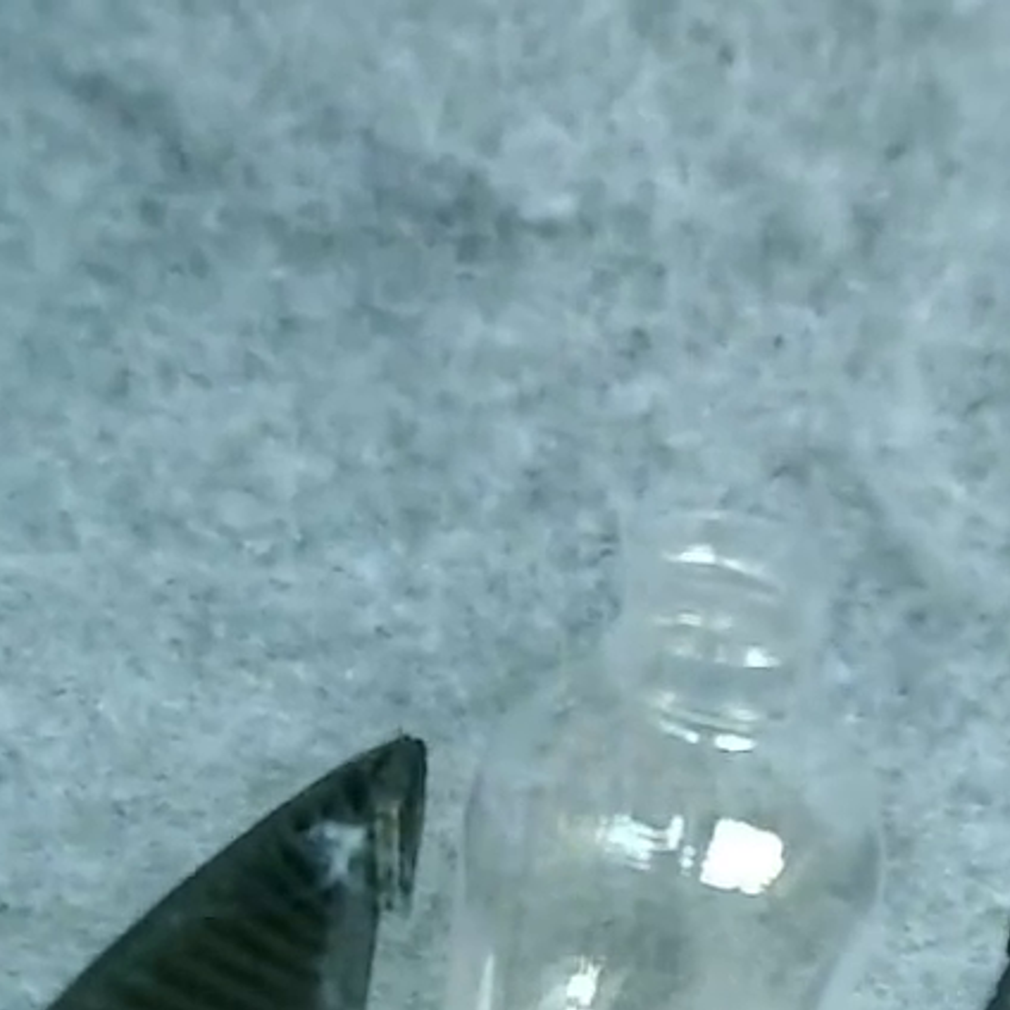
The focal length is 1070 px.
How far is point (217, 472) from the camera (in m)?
0.115
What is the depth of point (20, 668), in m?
0.127
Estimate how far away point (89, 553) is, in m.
0.120
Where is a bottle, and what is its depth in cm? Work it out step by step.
Position in the image: (672, 875)
Edge pixels: (464, 813), (881, 861)
Apparent size = √((881 - 464)² + (861 - 813)²) = 420 px
True size ≈ 5.1 cm
Distance = focal length · true size / apparent size = 1070 · 5.1 / 420 = 13.0 cm
